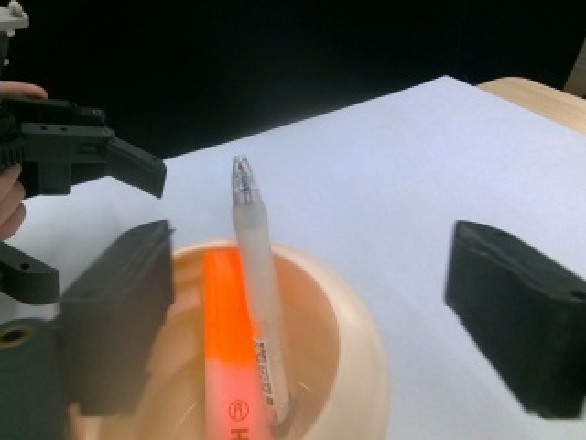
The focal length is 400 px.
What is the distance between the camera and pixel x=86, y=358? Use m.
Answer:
0.065 m
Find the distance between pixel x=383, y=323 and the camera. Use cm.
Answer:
22.7 cm
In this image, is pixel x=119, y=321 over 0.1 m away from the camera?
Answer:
no
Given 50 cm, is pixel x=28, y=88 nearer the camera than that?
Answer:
yes
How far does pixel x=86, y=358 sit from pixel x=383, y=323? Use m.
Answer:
0.186 m
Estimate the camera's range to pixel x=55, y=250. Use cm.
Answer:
31.3 cm
